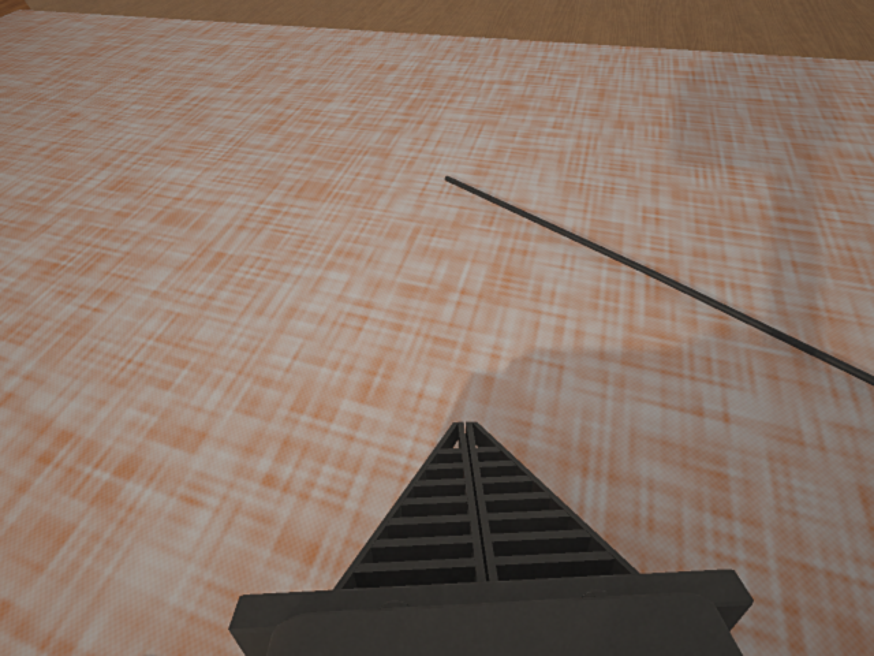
Laterally, the surface at column 234, row 260 lies away from the gripper tips by 10 centimetres left.
From the end effector fingertips to the surface at column 90, row 220 it is 24 centimetres.
Measured at the fingertips, my distance to the surface at column 828, row 230 is 20 centimetres.
Only counting the approach direction, the surface at column 234, row 260 is forward of the fingertip plane by 10 centimetres.
